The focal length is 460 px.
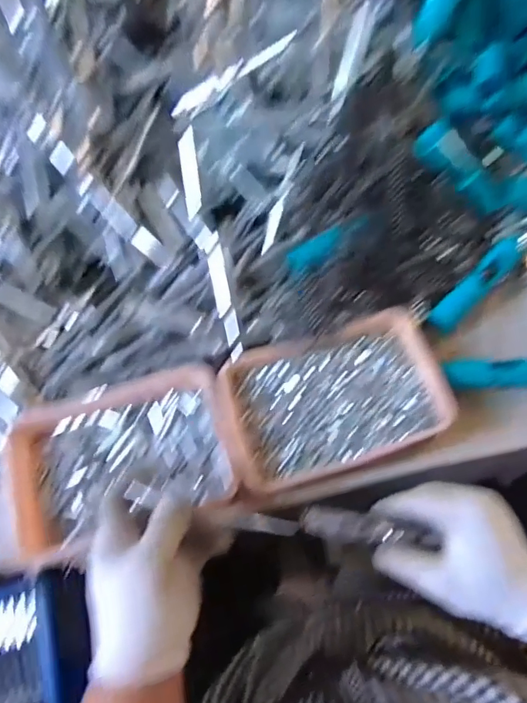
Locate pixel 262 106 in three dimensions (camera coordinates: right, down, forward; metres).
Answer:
(0.003, -0.242, 0.508)

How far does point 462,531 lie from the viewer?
30.8 cm

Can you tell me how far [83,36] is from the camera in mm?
511

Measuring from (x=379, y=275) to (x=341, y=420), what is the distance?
0.555 feet

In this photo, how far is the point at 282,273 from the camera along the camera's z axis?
51.8cm

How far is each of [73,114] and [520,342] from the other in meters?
0.501

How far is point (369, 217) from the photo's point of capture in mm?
499

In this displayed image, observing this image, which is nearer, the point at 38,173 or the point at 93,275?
the point at 38,173

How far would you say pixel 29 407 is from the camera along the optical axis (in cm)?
48.0

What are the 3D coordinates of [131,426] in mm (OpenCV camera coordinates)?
(-129, 77, 470)

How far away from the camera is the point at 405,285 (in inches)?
19.89

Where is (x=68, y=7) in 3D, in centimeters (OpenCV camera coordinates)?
(-18.0, -31.9, 51.0)

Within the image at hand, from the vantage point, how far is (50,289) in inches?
21.17

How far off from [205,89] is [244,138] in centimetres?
5.7

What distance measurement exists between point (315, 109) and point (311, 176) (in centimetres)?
6.3

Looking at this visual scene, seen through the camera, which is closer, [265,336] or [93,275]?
[265,336]

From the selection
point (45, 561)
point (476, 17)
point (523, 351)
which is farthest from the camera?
point (476, 17)

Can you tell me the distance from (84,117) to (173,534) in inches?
15.73

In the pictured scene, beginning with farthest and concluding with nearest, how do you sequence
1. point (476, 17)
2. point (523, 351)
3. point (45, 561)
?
point (476, 17)
point (523, 351)
point (45, 561)

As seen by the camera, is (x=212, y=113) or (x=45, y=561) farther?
(x=212, y=113)

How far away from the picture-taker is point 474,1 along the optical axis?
542mm

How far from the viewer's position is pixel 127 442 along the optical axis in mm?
462

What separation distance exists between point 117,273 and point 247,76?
23.3cm
